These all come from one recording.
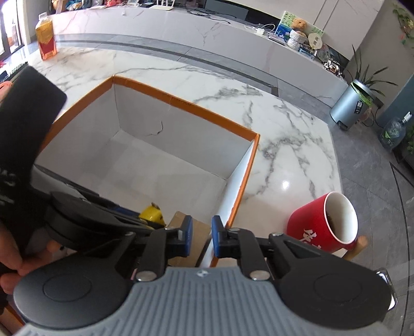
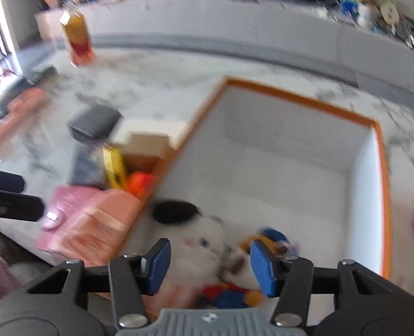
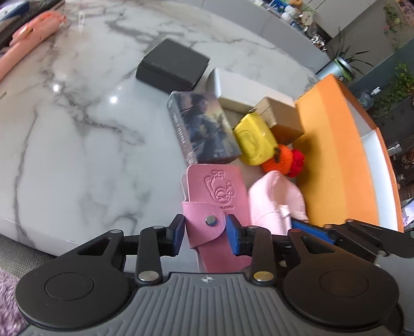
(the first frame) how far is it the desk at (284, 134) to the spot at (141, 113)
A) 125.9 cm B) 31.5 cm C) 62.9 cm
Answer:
B)
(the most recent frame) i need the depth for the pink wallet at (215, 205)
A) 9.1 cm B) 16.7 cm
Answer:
B)
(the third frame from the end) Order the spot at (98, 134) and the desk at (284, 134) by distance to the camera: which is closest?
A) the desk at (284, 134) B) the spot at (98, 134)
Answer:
B)
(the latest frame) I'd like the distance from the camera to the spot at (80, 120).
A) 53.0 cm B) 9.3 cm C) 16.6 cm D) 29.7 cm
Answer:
C)
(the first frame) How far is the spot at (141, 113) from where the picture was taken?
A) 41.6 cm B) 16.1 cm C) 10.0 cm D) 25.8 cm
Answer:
D)
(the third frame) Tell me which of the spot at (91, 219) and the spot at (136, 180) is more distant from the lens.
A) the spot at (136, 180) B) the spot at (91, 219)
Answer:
A)
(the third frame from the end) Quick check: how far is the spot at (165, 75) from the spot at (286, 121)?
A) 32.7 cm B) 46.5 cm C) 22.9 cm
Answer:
A)
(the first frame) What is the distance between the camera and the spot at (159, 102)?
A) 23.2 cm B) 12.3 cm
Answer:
A)
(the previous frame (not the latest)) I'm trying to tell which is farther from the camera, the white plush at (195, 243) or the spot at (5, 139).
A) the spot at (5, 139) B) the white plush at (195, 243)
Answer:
A)
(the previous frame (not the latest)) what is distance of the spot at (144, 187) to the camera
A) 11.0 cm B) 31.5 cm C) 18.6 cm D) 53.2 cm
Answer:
B)
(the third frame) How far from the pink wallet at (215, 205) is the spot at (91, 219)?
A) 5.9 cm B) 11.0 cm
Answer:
B)
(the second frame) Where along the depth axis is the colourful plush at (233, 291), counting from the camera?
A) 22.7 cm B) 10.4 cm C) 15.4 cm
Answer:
A)
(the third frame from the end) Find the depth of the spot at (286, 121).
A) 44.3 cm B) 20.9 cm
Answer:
A)
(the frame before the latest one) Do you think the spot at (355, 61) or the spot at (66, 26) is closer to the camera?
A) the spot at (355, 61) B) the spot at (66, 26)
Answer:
B)
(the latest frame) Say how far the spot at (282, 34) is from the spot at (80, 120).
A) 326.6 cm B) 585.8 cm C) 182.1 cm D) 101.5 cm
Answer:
C)
